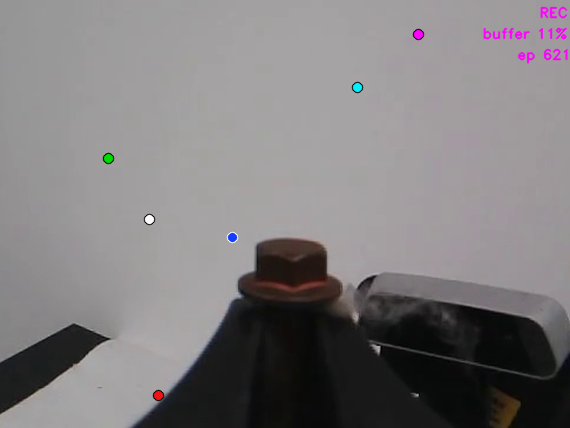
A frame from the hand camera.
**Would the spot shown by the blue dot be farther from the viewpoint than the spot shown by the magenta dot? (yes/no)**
yes

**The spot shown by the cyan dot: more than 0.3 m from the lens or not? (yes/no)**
yes

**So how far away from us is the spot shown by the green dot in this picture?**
0.79 m

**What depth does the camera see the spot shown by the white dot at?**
0.79 m

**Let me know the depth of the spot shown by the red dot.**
0.79 m

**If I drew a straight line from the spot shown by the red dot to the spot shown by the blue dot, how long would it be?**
0.24 m

